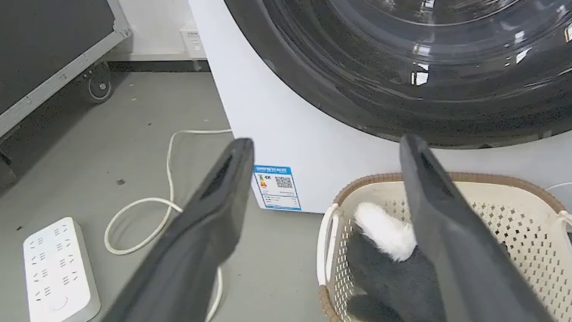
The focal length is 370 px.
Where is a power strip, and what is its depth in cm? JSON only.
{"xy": [62, 292], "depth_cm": 57.7}
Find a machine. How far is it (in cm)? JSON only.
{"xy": [508, 10], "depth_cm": 39.5}
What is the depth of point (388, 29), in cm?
43.3
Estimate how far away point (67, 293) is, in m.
0.574
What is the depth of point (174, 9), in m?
1.058
